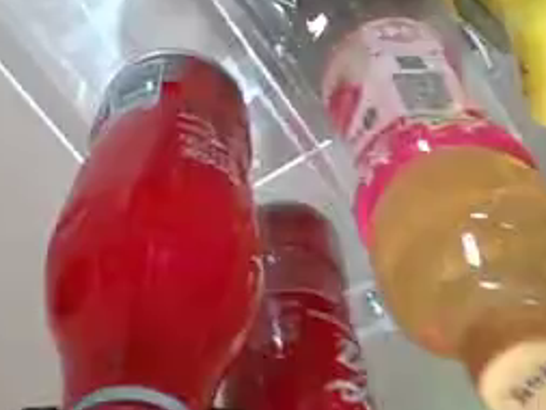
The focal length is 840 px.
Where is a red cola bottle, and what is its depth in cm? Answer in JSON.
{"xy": [156, 238], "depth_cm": 17.9}
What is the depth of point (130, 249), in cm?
17.7
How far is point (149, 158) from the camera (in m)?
0.21
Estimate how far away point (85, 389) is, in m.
0.15
